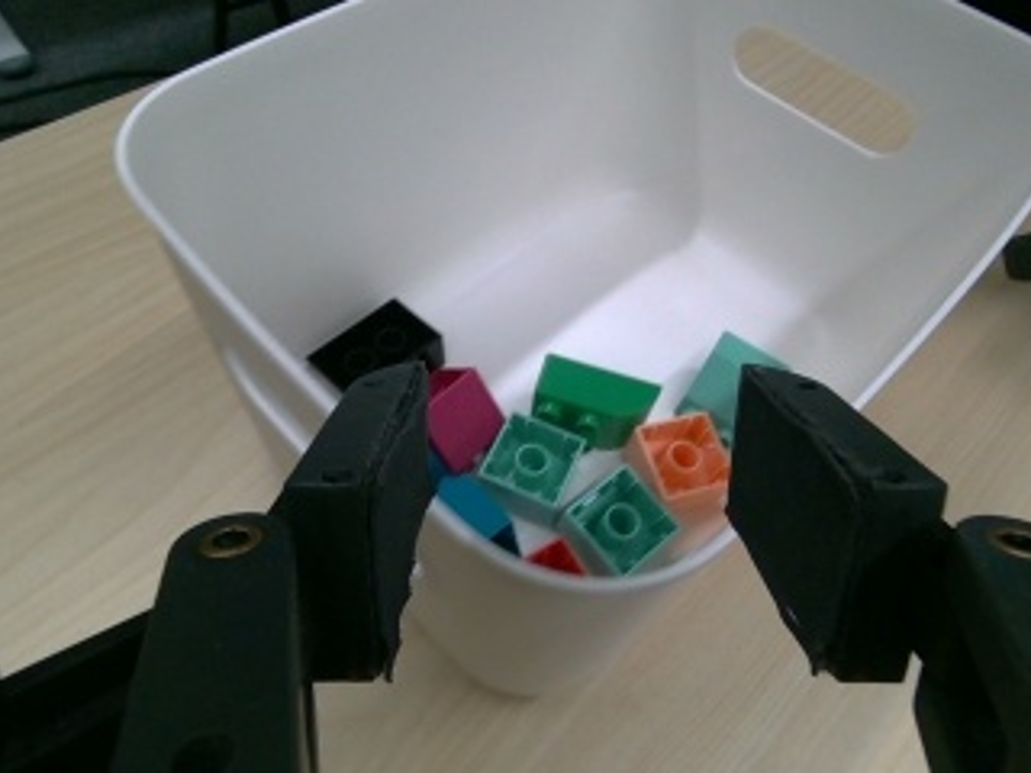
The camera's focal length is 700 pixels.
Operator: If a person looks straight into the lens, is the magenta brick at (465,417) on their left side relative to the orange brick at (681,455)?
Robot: no
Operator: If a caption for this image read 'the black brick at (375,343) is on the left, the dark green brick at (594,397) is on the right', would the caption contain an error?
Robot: no
